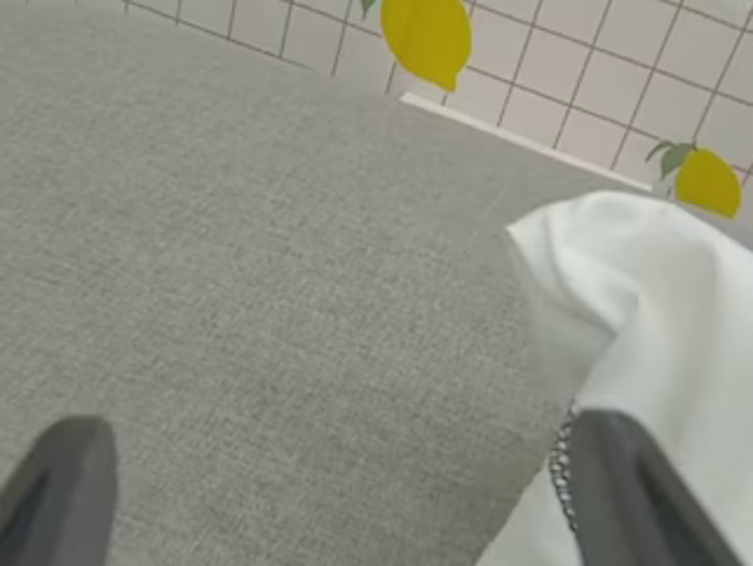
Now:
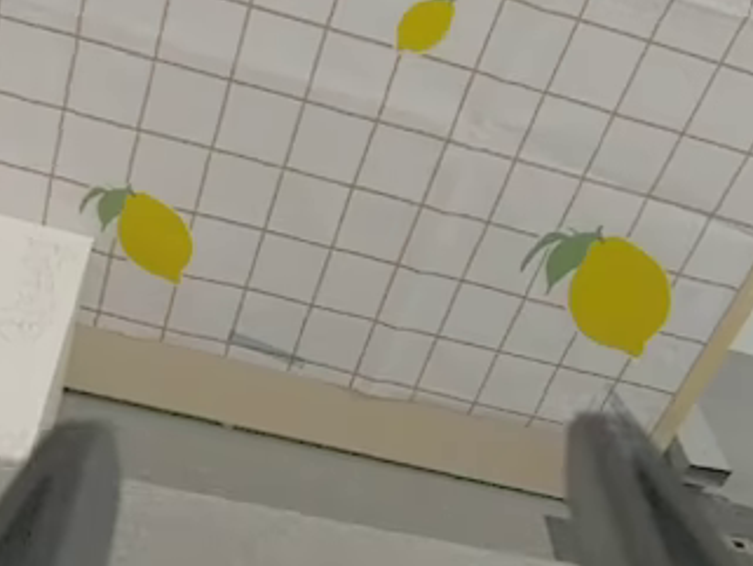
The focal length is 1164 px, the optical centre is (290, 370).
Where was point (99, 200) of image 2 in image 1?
[665, 152]
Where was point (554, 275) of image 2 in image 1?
out of view
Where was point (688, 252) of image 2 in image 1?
out of view
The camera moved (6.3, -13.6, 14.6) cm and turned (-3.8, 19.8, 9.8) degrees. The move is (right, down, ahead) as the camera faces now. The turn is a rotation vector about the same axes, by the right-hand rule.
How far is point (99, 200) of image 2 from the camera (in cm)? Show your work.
Match in image 1: (665, 152)
Lens distortion: small
Corrected for the turn = (665, 152) rotated by (3.8, -19.8, -9.8) degrees = (207, 56)
Shift in y = 56 - 200 = -144 px
Pixels from centre = 56 - 370 = -314 px
Depth = (focal length × move down - pixels from centre × move ahead) / shift = (1164 × (-13.6) - (-314) × 14.6) / (-144) = (-15830.4 - (-4584.4)) / (-144) = -11246 / (-144) = 78.1 cm
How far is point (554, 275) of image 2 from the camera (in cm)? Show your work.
Match in image 1: out of view, so can't triangulate
Depth ≈ 80.0 cm
